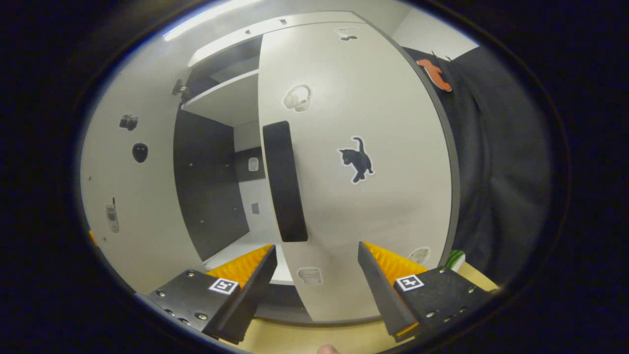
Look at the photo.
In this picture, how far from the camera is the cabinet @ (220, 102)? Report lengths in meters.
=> approximately 0.307 m
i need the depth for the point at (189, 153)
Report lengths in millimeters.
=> approximately 294 mm
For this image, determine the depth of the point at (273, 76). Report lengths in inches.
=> approximately 7.3 in
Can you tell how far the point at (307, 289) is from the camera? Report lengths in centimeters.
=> approximately 21.2 cm
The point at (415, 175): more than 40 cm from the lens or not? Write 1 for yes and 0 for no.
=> 0
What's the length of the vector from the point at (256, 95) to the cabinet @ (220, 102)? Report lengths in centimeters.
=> approximately 9.8 cm
